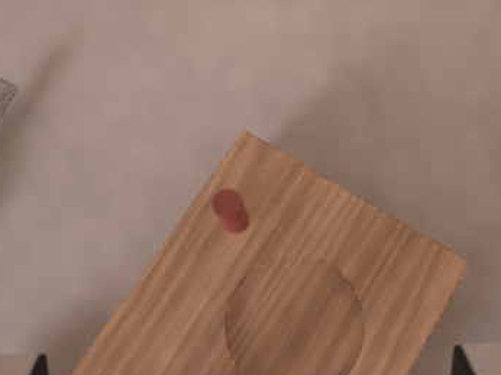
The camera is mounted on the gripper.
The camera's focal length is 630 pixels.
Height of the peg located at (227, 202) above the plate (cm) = 2.2 centimeters
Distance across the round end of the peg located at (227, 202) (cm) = 0.9 centimeters
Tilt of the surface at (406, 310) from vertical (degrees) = 90°
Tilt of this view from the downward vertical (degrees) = 19°
